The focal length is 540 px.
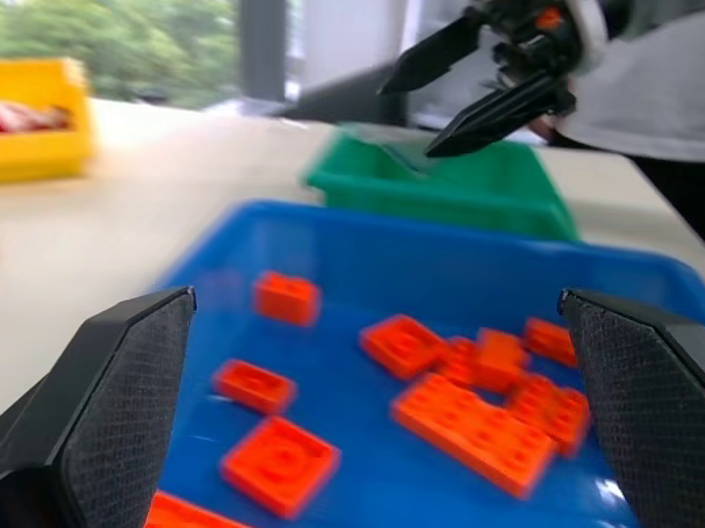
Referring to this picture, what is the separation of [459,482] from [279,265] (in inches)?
5.99

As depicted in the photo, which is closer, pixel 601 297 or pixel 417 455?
pixel 601 297

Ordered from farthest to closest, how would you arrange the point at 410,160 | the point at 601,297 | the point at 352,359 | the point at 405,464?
the point at 410,160 → the point at 352,359 → the point at 405,464 → the point at 601,297

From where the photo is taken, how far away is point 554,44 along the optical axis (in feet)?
0.92

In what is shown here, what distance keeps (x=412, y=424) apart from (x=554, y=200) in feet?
0.65

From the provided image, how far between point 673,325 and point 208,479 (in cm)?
17.8

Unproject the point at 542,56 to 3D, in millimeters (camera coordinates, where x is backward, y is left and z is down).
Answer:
(-283, -100, -110)

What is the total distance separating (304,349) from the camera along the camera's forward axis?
0.28 m

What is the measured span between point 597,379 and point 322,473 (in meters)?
0.14

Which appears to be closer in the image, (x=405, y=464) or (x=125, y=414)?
(x=125, y=414)

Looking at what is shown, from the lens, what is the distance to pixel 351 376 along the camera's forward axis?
262mm

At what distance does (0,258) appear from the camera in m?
0.34

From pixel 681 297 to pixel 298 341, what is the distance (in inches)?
7.36

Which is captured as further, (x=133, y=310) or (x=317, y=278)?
(x=317, y=278)

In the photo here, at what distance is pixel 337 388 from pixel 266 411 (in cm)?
3.9

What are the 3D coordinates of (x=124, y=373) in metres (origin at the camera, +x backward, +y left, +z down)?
(-0.069, 0.030, 0.015)

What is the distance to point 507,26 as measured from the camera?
0.956 feet

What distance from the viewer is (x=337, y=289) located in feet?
1.00

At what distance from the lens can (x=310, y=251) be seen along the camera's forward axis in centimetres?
29.9

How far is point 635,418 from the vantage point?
78 mm

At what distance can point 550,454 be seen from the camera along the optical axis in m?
0.22

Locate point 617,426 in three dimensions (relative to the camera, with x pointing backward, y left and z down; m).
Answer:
(-0.083, -0.041, 0.025)

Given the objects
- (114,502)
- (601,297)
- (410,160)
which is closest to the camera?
(114,502)
